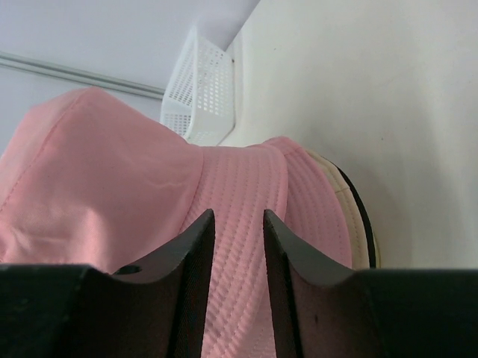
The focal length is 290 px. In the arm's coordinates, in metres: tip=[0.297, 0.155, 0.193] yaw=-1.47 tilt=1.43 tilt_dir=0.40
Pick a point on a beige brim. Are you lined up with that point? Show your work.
Beige brim: pixel (345, 203)
Going straight down, the gripper lands at: (451, 235)
Gap right in the picture ≈ -0.020 m
Gap up in the picture ≈ 0.021 m
Picture right, in the arm's axes = (cos(yaw), sin(yaw)) = (cos(-1.47), sin(-1.47)) = (0.101, -0.995)
Picture up, in the arm's axes = (-sin(yaw), cos(yaw)) = (0.995, 0.101)
Move = gap right × picture right + gap up × picture up = -0.020 × (0.101, -0.995) + 0.021 × (0.995, 0.101) = (0.019, 0.022) m
New position = tip + move = (0.297, 0.155) + (0.019, 0.022) = (0.316, 0.177) m
Distance to move = √(0.019² + 0.022²) = 0.029 m
Lined up (within 0.02 m)? 0.029 ≥ 0.02, so no
